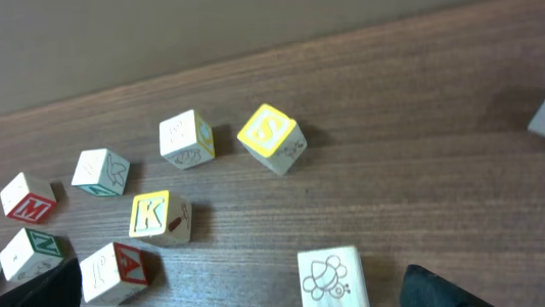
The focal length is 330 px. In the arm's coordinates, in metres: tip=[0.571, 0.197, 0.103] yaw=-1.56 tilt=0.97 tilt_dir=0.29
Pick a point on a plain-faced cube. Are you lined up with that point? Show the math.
Plain-faced cube: pixel (102, 168)
Spot straight below the gripper: (302, 302)
Gap right in the picture: about -0.151 m
Gap up in the picture: about 0.101 m
Picture right, in the arm's axes = (cos(yaw), sin(yaw)) = (cos(-1.56), sin(-1.56)) = (0.011, -1.000)
Picture up, in the arm's axes = (-sin(yaw), cos(yaw)) = (1.000, 0.011)
Move = gap right * picture right + gap up * picture up = -0.151 * (0.011, -1.000) + 0.101 * (1.000, 0.011) = (0.099, 0.152) m
Goal = tip + move = (0.571, 0.197) + (0.099, 0.152) = (0.670, 0.349) m
Length of the move = sqrt(0.099^2 + 0.152^2) = 0.181 m
Lined up (within 0.02 m)? 0.181 >= 0.02, so no
